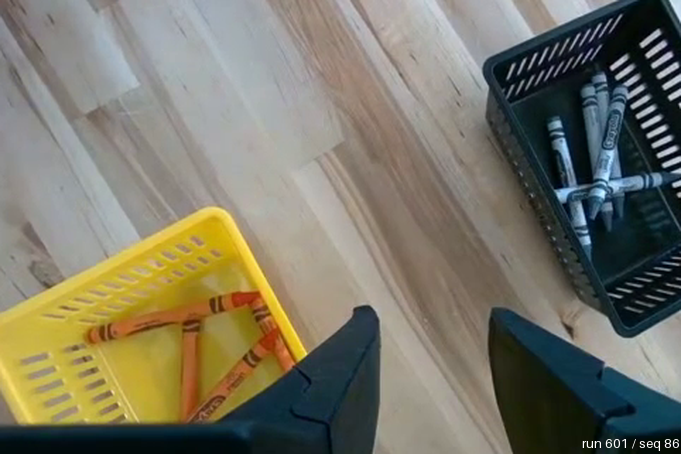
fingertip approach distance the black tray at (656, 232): 173 mm
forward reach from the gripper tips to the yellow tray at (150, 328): 116 mm
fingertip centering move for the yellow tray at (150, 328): left by 143 mm; down by 70 mm
